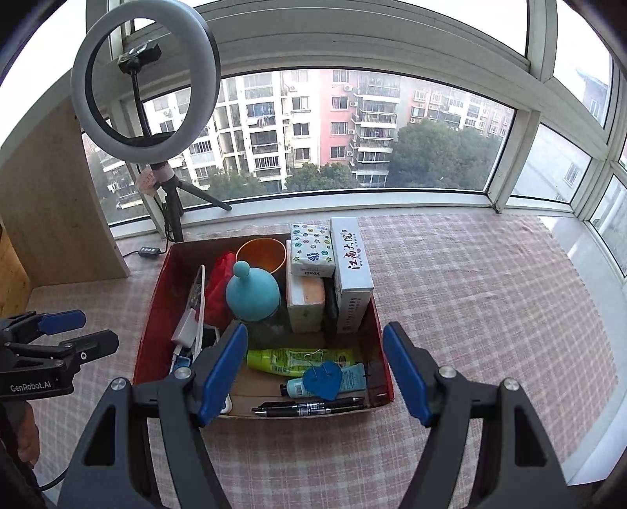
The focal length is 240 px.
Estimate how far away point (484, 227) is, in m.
0.492
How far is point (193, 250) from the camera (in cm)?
35.2
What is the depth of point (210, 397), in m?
0.067
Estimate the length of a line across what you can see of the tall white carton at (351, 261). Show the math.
Actual size: about 15.6 cm
Endpoints: (349, 217), (356, 330)
Size in the image = sqrt((356 - 349)^2 + (330 - 217)^2) = 113 px
